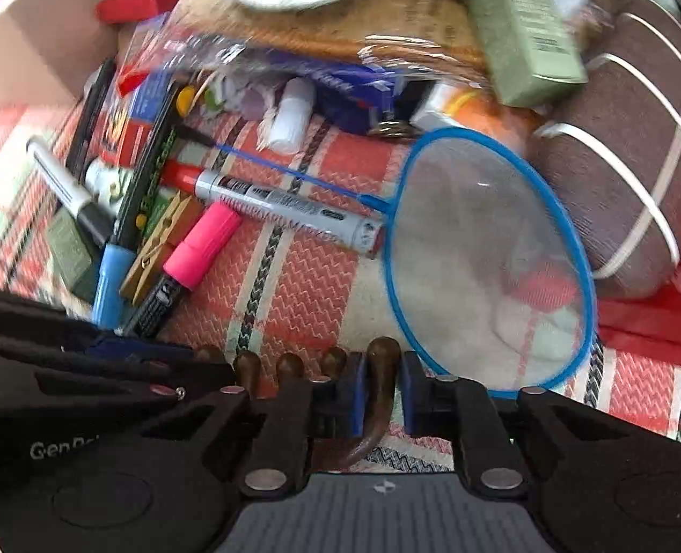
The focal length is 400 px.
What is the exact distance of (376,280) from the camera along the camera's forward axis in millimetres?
172

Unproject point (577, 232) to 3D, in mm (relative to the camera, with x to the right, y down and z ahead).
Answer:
(60, -11, 89)

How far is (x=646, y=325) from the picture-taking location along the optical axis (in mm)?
111

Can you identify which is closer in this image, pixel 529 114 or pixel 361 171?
pixel 529 114

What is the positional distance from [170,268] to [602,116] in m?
0.180

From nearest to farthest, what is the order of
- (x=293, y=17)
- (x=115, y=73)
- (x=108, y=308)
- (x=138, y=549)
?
1. (x=138, y=549)
2. (x=293, y=17)
3. (x=108, y=308)
4. (x=115, y=73)

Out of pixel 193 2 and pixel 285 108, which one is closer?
pixel 193 2

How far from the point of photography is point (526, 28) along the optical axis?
9.7 cm

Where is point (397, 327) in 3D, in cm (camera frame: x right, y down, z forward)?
(2.3, 2.1, 16.4)

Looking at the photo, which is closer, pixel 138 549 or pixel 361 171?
pixel 138 549

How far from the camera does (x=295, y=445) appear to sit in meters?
0.068

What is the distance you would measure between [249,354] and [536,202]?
127 mm

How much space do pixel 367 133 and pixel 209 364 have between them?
0.137 m

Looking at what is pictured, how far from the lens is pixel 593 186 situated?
8.7 centimetres

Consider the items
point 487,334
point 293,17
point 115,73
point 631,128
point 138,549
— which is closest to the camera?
point 138,549

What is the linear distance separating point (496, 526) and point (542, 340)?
0.264ft

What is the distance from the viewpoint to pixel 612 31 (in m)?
0.102

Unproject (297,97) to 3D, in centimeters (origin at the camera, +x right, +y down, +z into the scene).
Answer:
(-2.5, -9.6, 20.1)

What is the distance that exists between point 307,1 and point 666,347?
0.558 ft

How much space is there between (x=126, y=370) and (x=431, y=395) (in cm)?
8.4

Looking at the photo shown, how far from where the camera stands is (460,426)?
7.3 centimetres

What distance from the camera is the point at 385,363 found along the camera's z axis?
137 millimetres

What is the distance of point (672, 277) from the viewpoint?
0.098 m
